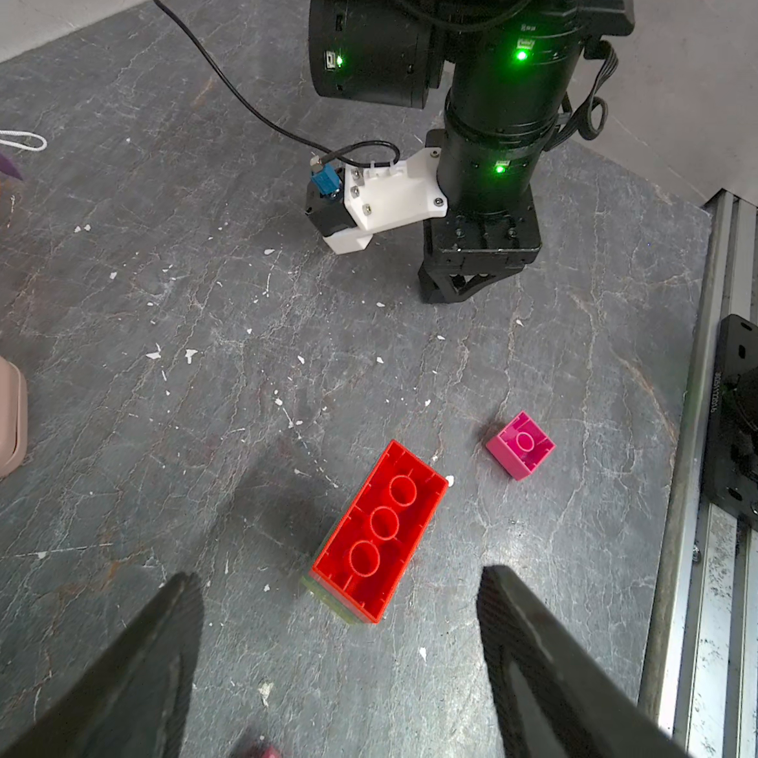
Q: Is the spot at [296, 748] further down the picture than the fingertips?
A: Yes
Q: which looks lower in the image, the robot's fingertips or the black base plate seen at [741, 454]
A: The robot's fingertips
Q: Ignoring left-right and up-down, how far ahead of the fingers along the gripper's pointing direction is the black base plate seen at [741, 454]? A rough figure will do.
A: 8 in
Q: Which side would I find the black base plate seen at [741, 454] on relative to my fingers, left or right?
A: Right
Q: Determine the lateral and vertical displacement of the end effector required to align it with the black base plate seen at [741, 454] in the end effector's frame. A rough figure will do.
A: Right: 12 in, down: 5 in
